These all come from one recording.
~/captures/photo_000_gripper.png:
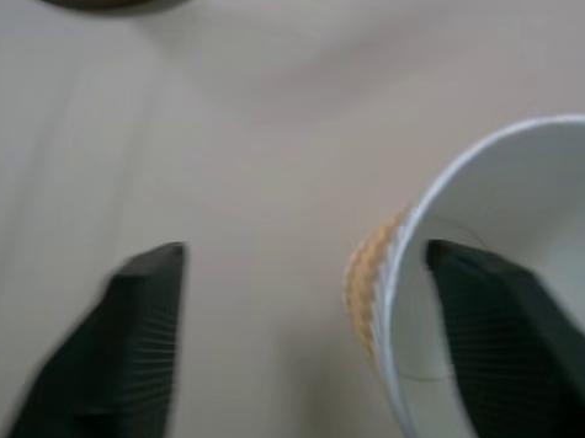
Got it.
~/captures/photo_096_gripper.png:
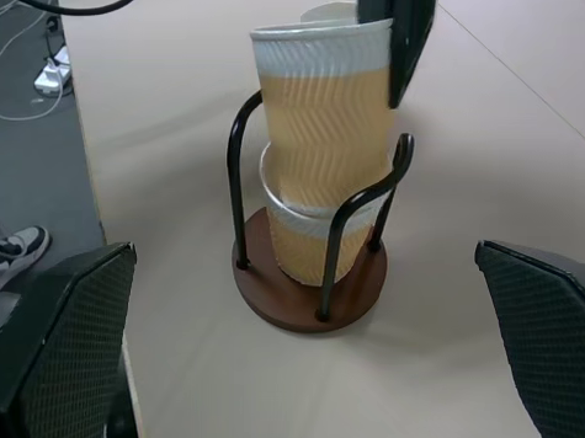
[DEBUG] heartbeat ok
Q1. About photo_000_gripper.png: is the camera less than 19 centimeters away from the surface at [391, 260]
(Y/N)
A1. Y

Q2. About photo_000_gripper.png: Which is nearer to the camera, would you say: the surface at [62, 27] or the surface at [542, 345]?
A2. the surface at [542, 345]

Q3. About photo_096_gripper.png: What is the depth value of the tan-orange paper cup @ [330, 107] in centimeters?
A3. 21.3 centimeters

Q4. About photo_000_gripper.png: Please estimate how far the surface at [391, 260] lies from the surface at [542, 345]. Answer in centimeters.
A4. 2.7 centimeters

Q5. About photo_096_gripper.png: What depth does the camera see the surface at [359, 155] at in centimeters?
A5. 23.3 centimeters

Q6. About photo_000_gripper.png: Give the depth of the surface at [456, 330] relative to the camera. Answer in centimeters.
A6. 9.2 centimeters

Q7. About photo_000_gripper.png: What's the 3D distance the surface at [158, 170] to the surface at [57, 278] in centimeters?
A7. 5.1 centimeters

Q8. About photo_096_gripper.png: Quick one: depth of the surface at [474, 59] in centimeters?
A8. 46.9 centimeters

